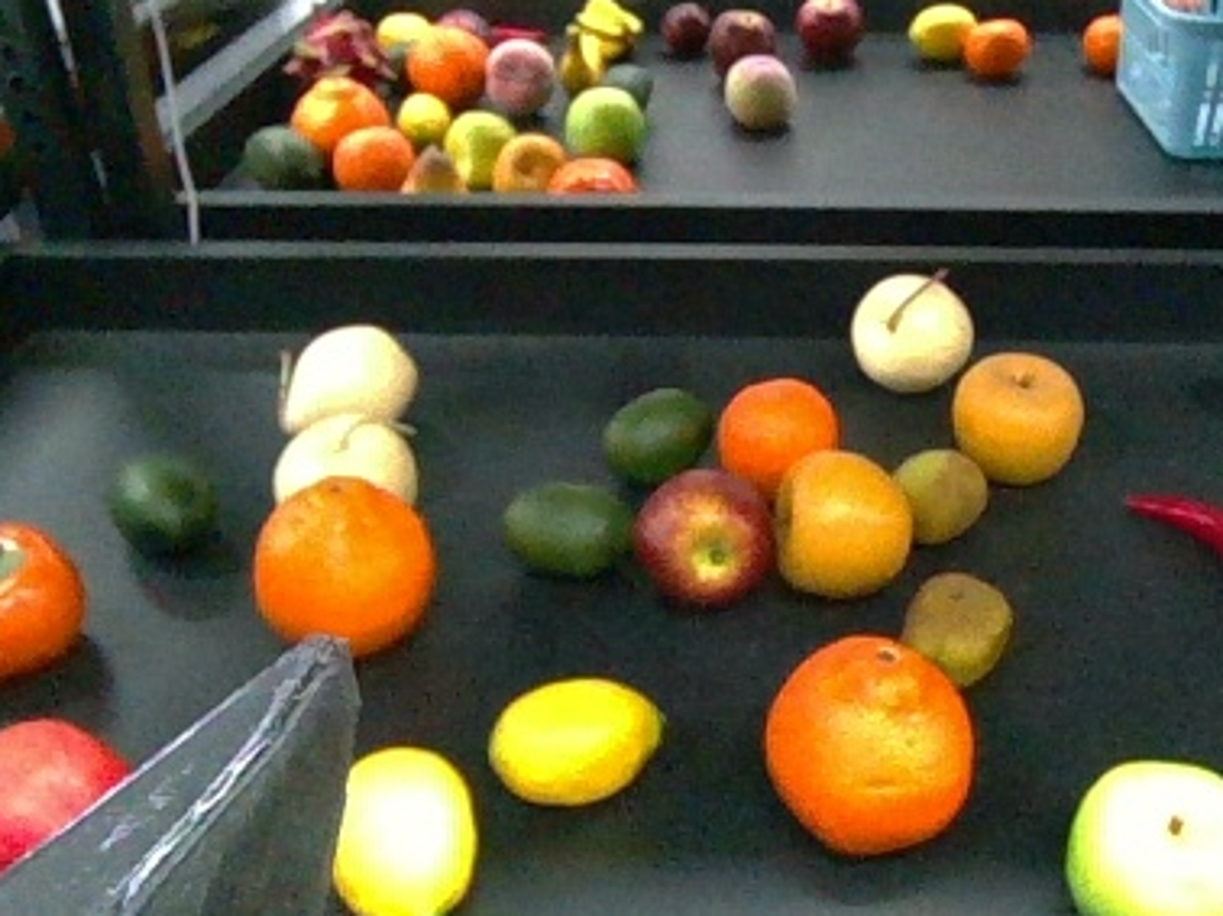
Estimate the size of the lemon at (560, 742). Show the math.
Physical span ~ 8.4 cm
Opposite edges: (490, 742), (661, 742)
Span in pixels = 661 - 490 = 171 px
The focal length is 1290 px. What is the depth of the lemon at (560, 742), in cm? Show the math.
Distance from the camera = focal length * physical span / span in pixels = 1290 * 8.4 / 171 = 63.4 cm
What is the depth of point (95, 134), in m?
1.014
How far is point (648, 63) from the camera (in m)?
1.922
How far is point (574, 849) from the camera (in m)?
0.613
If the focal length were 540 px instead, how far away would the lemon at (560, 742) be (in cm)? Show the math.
Distance from the camera = focal length * physical span / span in pixels = 540 * 8.4 / 171 = 26.5 cm
